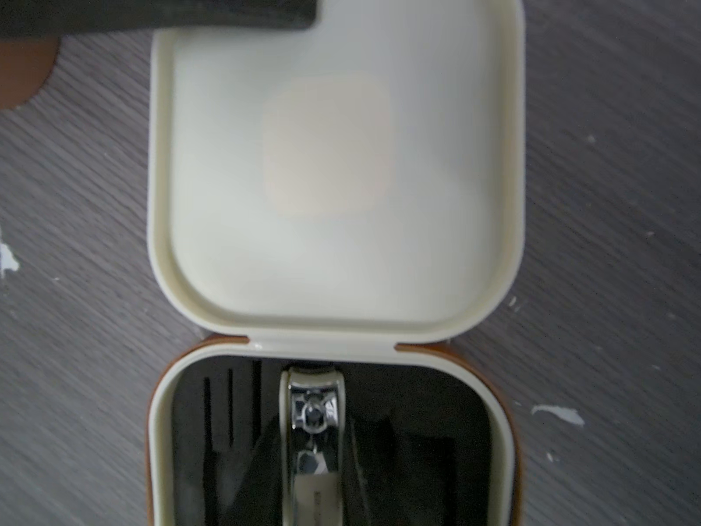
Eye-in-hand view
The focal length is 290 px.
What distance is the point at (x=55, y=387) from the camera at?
0.095 meters
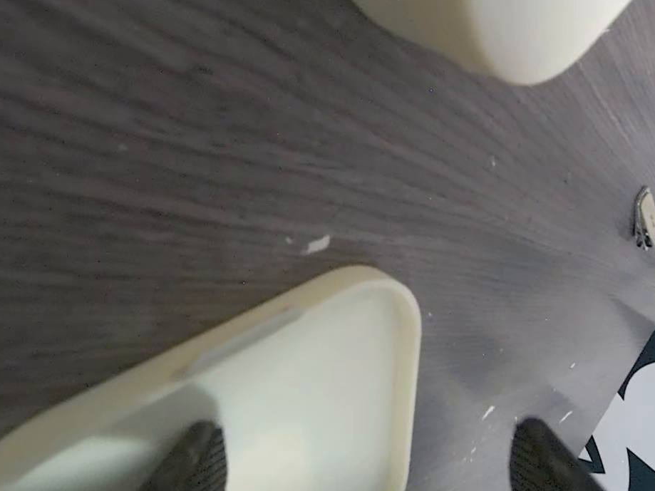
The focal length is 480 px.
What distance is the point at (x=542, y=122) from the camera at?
0.138 meters
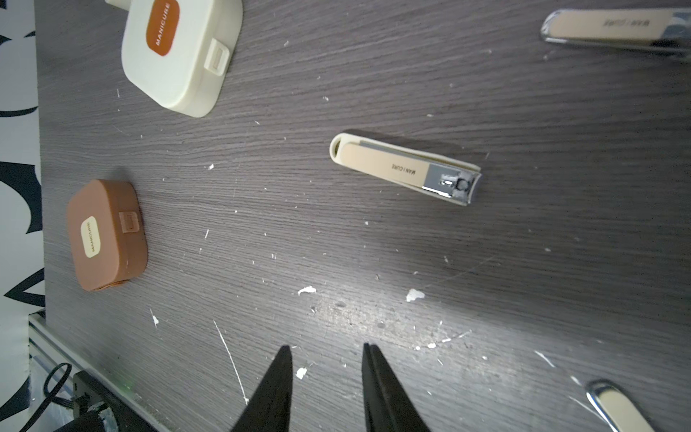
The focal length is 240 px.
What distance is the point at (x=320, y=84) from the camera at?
0.168 meters
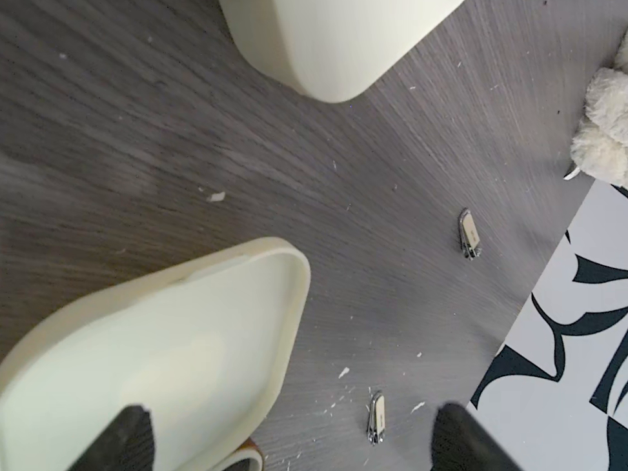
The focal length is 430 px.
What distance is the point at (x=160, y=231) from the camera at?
0.138 meters
